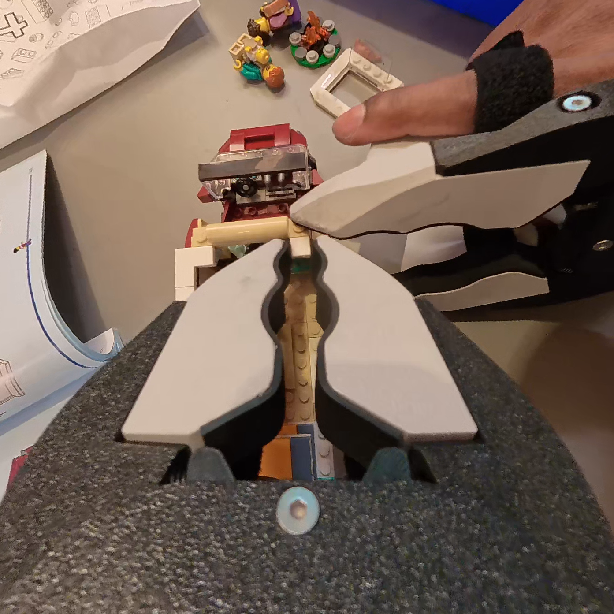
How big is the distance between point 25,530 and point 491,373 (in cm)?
8.5

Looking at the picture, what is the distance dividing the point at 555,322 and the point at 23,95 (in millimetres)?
336

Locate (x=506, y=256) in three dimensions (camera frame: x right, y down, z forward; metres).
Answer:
(0.082, -0.022, 0.147)

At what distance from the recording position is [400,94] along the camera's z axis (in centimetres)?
11.4

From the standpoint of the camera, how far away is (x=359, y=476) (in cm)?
18.9

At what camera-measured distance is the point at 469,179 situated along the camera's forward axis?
103mm

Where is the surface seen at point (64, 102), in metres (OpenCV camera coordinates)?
(-0.162, -0.137, 0.218)

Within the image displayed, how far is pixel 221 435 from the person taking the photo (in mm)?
68

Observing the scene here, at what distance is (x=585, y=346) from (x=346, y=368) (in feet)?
0.583

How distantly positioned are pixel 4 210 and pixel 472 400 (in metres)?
0.263

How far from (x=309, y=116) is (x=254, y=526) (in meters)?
0.222

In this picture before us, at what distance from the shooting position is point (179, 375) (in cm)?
7.6

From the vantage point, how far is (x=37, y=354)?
0.171m

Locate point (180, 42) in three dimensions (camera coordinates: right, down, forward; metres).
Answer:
(-0.088, -0.185, 0.225)

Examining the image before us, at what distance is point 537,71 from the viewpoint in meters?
0.100

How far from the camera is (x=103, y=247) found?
218 millimetres

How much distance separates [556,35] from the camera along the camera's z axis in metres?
0.111
